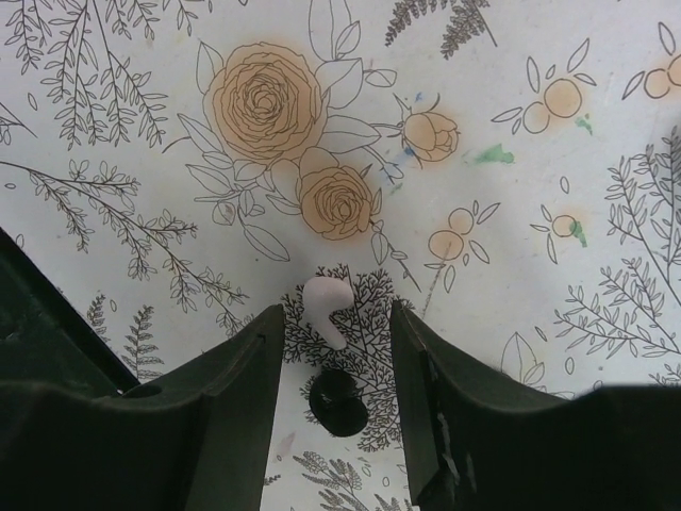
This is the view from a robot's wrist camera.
<question>What's the camera's distance to the white earbud near (x=326, y=306) in centimetres? Digits only.</question>
<answer>16.3</answer>
<question>What's the camera's distance to the spot at (x=159, y=308) in centimetres? Digits only.</question>
<answer>16.8</answer>
<question>What's the camera's distance to the black earbud near (x=337, y=401) in centimetres? Digits only.</question>
<answer>16.8</answer>
<question>What's the camera's distance to the spot at (x=315, y=447) in centimetres? Digits only.</question>
<answer>18.3</answer>
<question>What's the camera's distance to the spot at (x=581, y=233) in centimetres? Digits only.</question>
<answer>14.8</answer>
<question>What's the camera's distance to the spot at (x=502, y=161) in centimetres? Digits only.</question>
<answer>14.3</answer>
